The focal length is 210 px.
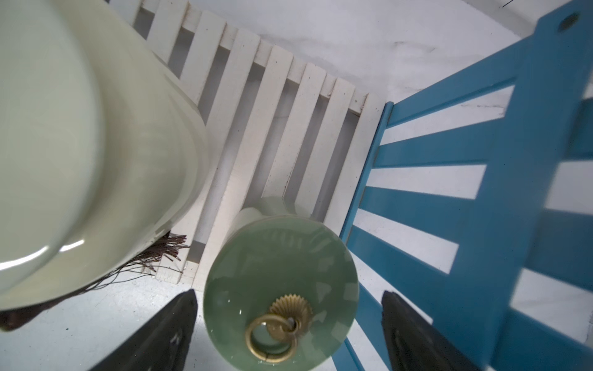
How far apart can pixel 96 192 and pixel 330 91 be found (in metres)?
0.183

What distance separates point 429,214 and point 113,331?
10.70 inches

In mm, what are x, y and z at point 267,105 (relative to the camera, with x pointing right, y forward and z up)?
(-19, 184, 67)

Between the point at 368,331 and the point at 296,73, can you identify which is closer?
the point at 368,331

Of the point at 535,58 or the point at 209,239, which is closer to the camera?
the point at 535,58

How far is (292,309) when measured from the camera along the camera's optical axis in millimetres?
92

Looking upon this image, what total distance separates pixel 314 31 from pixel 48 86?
20.8 centimetres

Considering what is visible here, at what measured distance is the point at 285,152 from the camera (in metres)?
0.189

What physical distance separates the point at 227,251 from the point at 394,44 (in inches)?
9.78

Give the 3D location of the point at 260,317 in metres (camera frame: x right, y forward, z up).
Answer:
(-0.012, 0.089, -0.053)

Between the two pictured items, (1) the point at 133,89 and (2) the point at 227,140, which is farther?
(2) the point at 227,140

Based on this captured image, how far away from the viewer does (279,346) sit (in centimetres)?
9.3

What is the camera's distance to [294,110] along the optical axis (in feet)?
0.616

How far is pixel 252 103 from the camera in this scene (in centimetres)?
19.1

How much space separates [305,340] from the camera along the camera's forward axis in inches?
3.83

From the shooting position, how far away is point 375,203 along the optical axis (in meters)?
0.175

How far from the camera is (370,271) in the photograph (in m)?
0.227

